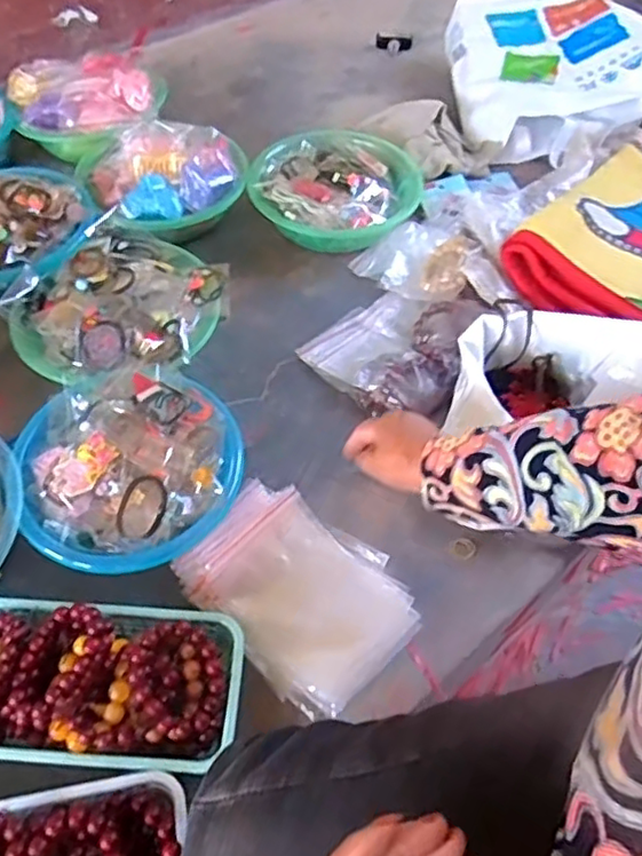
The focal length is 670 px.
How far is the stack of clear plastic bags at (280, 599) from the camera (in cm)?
64.1
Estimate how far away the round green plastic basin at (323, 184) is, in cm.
95.9
